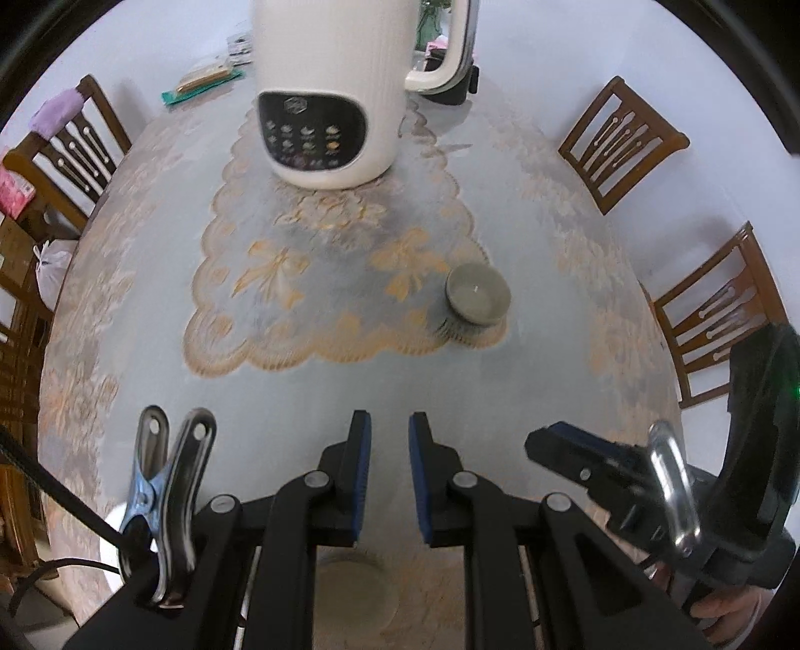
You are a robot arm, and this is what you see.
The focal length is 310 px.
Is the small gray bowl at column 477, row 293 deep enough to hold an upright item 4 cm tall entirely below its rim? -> Nope.
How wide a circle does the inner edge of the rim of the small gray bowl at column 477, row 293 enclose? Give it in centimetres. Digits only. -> 5
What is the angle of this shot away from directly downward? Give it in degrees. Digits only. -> 26
